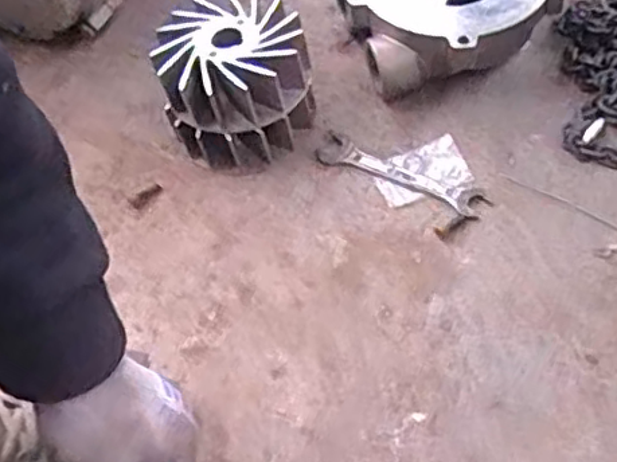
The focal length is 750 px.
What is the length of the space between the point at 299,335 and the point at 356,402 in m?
0.074

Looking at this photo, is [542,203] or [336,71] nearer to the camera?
[542,203]

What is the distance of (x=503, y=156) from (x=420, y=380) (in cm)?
23.2

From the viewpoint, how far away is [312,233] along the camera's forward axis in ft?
2.220

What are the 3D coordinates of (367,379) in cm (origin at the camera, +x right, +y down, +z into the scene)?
(4.8, 11.5, 59.4)

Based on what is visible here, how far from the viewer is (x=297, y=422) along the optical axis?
0.589 metres

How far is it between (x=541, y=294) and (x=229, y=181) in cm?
30.6

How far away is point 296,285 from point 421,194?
140 millimetres

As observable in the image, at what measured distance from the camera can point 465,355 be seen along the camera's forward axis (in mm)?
591

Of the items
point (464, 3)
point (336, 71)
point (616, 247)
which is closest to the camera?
point (616, 247)

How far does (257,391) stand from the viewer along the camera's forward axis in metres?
0.607

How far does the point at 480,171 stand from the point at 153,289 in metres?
0.308

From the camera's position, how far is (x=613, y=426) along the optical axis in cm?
54.6

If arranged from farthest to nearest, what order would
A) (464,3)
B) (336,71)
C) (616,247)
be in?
(336,71)
(464,3)
(616,247)

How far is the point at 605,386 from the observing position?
56.1cm

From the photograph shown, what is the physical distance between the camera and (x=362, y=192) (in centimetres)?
69.1

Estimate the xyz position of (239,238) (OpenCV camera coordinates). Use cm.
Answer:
(-5.9, 0.6, 68.9)

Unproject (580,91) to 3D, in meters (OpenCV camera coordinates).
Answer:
(0.265, -0.135, 0.701)

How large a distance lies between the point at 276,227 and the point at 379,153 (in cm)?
12.0

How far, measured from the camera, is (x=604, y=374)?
565 millimetres

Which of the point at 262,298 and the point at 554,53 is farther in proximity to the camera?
the point at 554,53

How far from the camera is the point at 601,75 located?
2.266 ft

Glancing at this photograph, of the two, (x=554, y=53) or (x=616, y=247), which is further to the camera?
(x=554, y=53)
